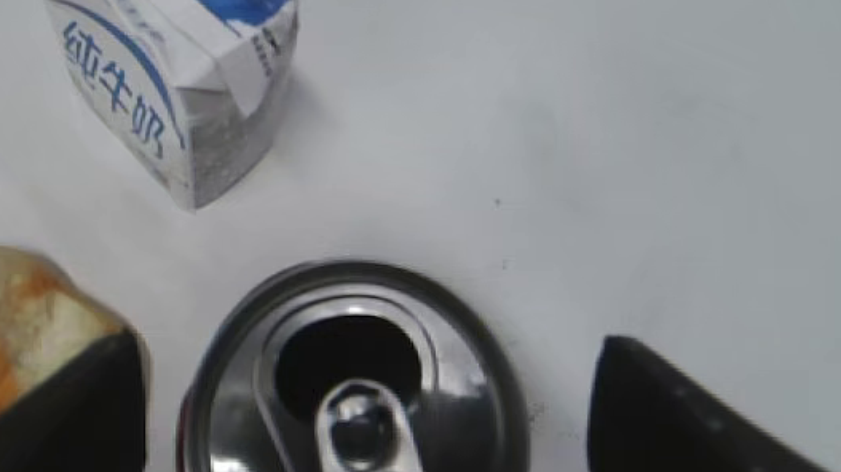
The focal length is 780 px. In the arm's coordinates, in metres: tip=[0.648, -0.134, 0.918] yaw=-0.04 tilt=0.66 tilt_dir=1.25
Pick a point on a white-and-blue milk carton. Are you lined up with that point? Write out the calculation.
White-and-blue milk carton: at (158, 51)
Where the gripper would land, going straight down: (367, 399)
Offset right in the image: about -0.038 m
Offset up in the image: about 0.080 m
Image right, in the arm's axes = (cos(yaw), sin(yaw)) = (cos(-0.04), sin(-0.04)) = (0.999, -0.040)
Image up, in the arm's axes = (-sin(yaw), cos(yaw)) = (0.040, 0.999)
Move = offset right * image right + offset up * image up = -0.038 * (0.999, -0.040) + 0.080 * (0.040, 0.999) = (-0.035, 0.081) m
New position = tip + move = (0.648, -0.134) + (-0.035, 0.081) = (0.613, -0.053) m
Distance to move = sqrt((-0.035)^2 + 0.081^2) = 0.088 m
Lined up (within 0.02 m)? 0.088 >= 0.02, so no
